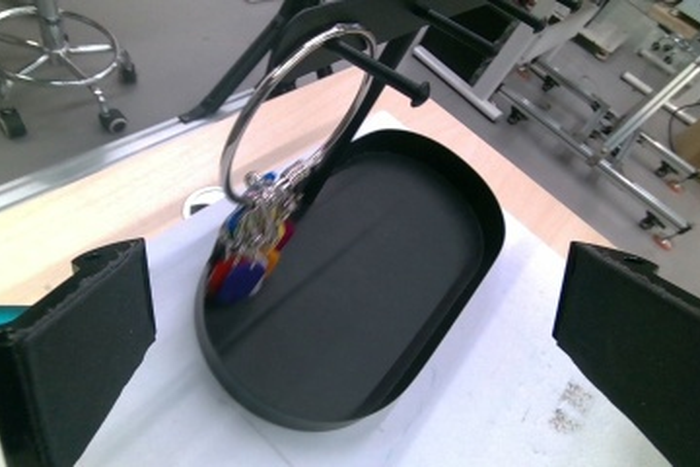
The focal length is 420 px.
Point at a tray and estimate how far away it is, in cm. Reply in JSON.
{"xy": [473, 209], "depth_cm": 40.1}
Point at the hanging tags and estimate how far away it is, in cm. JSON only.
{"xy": [251, 253], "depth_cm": 22.3}
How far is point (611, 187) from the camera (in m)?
1.837
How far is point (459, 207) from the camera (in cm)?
40.0
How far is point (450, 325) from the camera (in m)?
0.301
